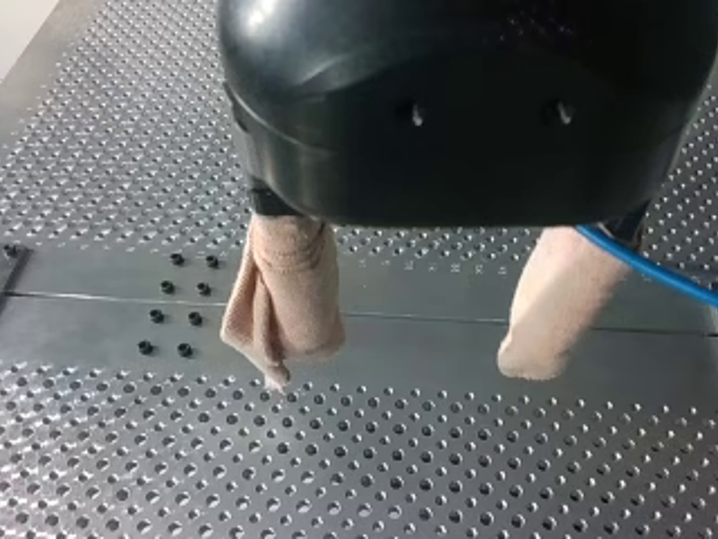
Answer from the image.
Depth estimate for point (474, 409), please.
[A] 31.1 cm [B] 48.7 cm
B
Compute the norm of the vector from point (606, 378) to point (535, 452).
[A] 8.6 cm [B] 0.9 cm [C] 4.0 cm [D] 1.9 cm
A
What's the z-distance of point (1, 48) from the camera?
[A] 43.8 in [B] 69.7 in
B
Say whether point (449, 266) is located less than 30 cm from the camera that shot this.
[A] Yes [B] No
B
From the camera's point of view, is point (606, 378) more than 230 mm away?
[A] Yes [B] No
A
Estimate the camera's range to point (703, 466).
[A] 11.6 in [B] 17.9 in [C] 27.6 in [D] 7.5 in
B
